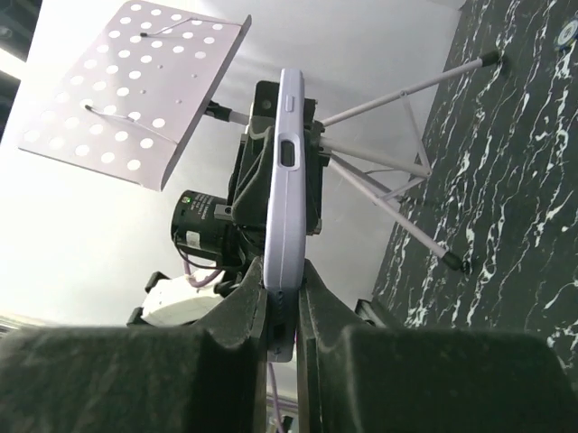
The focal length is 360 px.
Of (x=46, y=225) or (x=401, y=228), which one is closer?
(x=401, y=228)

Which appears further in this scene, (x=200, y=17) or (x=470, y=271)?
(x=200, y=17)

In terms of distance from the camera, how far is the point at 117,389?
0.031m

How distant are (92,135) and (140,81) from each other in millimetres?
130

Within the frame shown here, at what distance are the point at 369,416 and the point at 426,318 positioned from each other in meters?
0.566

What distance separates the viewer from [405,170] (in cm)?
62.9

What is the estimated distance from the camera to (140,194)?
84.1 cm

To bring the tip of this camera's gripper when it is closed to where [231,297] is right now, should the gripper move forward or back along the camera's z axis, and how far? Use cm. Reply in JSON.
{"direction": "back", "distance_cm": 4.9}

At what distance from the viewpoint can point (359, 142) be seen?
853 millimetres

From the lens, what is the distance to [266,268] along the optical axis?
10.8 centimetres

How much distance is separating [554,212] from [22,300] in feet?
3.476

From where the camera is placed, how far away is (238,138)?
844 mm

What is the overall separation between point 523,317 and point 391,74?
664 millimetres

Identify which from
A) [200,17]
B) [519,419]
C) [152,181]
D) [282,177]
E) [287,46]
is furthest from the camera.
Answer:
[287,46]

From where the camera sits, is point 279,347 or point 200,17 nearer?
point 279,347

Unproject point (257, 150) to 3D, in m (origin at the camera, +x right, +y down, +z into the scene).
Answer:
(-0.024, -0.053, 0.268)

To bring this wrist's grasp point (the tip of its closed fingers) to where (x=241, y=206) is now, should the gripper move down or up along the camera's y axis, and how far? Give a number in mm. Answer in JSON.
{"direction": "up", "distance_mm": 29}

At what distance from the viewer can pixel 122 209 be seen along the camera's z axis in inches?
33.13

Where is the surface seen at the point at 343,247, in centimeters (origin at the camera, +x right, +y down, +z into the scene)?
(13.2, 6.7, 86.8)

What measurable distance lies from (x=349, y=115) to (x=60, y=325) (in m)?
0.832

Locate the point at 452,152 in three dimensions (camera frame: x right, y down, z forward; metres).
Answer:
(0.291, -0.120, 0.630)

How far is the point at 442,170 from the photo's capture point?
25.67 inches

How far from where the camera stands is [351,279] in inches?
34.51

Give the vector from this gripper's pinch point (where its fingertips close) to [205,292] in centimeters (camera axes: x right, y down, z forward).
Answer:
(-10.2, 6.9, 28.5)

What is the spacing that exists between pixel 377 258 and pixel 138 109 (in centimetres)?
60.7

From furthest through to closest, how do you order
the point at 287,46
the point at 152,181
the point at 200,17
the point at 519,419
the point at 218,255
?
the point at 287,46, the point at 200,17, the point at 152,181, the point at 218,255, the point at 519,419

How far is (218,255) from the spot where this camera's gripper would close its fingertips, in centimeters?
22.0
